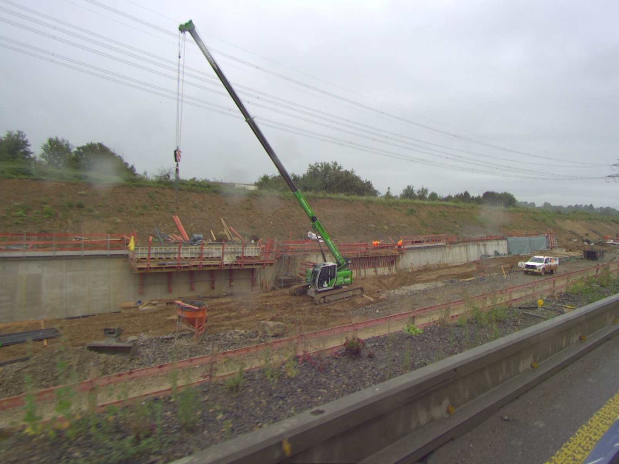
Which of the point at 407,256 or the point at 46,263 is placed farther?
the point at 407,256

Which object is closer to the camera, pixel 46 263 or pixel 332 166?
pixel 46 263

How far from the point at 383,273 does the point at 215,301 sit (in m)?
23.5

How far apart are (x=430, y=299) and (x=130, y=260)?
21899 mm

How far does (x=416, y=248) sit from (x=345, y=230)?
32.5ft

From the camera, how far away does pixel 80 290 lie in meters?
27.1

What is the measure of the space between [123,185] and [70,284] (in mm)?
14316

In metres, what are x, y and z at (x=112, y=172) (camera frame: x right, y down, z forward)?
(-23.12, -6.78, 46.03)

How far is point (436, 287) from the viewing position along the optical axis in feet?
106

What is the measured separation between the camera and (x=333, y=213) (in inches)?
1955

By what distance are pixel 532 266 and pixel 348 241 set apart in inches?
777

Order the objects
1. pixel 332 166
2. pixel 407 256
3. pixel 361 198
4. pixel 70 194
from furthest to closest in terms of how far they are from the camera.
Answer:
1. pixel 332 166
2. pixel 361 198
3. pixel 407 256
4. pixel 70 194

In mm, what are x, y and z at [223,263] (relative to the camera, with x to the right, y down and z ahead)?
(-6727, 2410, 30675)

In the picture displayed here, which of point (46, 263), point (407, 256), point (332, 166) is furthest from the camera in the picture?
point (332, 166)

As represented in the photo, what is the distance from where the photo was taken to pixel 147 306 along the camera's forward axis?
28207 mm

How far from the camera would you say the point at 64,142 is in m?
66.2

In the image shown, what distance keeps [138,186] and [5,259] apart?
15703mm

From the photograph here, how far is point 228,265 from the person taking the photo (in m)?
31.2

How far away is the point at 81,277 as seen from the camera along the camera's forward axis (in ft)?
89.2

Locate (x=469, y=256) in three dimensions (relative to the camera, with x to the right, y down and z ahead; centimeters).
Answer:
(2406, 348, 5697)

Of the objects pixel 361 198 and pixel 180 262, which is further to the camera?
pixel 361 198

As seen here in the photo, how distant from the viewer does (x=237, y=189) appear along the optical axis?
45661mm

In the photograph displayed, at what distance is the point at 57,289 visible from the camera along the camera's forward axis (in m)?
26.4
